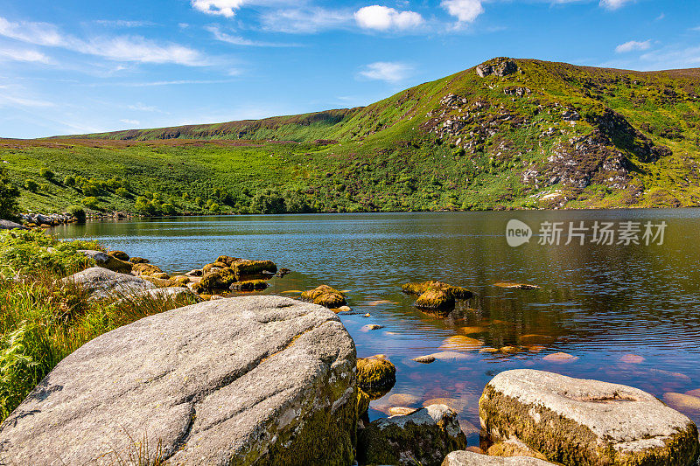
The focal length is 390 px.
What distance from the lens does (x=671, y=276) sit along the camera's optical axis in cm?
2959

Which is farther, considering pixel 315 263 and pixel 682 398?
pixel 315 263

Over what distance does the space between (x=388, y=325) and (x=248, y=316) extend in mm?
12164

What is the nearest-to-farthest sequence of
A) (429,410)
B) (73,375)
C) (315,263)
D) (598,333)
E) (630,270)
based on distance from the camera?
(73,375) < (429,410) < (598,333) < (630,270) < (315,263)

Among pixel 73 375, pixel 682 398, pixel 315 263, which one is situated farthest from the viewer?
pixel 315 263

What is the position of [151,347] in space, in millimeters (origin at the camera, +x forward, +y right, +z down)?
(7059, -3615, 2091)

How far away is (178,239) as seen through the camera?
65312 mm

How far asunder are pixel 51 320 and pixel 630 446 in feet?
39.2

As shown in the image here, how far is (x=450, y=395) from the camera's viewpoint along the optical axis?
1148 cm

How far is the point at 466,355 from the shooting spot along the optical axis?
1462 cm

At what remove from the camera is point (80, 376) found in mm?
6387

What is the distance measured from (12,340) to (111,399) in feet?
6.43

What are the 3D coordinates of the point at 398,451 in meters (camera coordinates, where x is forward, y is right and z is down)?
(7.66, 0.96, 4.33)

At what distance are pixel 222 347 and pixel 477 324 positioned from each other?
1486 centimetres

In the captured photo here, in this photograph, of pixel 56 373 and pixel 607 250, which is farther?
pixel 607 250

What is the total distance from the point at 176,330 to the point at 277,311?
78.6 inches

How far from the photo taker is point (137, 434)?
5125 mm

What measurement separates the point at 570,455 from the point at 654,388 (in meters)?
6.85

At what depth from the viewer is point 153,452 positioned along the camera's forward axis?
488 centimetres

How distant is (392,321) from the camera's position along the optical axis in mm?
19953

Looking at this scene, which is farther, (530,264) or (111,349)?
(530,264)

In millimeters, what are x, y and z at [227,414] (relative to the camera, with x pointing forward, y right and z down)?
(5492, -1732, 2583)

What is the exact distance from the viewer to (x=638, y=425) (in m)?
6.90
